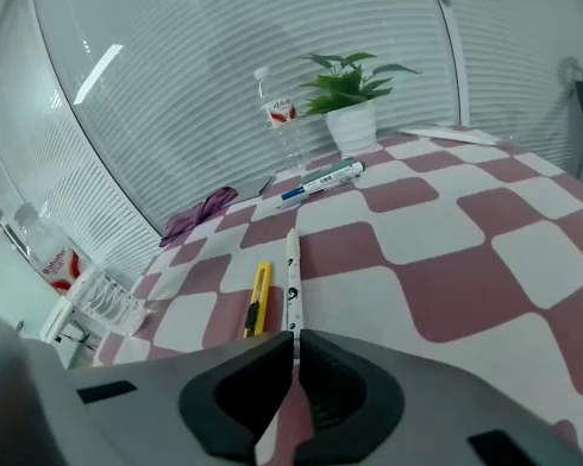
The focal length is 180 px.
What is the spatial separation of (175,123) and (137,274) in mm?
852

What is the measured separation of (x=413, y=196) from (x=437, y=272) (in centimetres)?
10.9

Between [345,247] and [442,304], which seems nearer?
[442,304]

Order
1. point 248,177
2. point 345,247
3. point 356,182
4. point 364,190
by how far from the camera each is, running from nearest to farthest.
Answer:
point 345,247 → point 364,190 → point 356,182 → point 248,177

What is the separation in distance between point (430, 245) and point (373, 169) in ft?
0.607

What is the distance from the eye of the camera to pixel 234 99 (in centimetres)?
38.7

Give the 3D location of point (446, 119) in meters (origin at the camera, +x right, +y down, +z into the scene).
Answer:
(0.422, -0.321, 0.352)

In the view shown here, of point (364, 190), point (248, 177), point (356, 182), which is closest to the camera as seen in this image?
point (364, 190)

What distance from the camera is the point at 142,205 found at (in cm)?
57.6

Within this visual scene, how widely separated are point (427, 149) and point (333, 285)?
0.308 m

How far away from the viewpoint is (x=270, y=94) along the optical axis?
30.6 centimetres

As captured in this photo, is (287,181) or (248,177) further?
(248,177)

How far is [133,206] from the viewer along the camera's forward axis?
55.5cm

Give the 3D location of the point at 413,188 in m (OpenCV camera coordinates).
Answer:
(0.150, -0.057, 0.192)

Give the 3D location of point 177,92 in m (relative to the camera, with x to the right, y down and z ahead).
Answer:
(-0.303, -0.376, 0.365)

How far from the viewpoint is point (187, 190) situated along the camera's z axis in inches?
21.53

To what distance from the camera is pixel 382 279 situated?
0.125 metres

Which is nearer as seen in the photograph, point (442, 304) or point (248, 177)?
point (442, 304)

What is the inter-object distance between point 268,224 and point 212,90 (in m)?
0.401

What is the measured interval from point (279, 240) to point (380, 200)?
0.439 feet

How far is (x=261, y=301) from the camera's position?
0.483 feet

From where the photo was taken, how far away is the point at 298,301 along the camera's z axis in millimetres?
128

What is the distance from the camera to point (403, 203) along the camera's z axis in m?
0.180
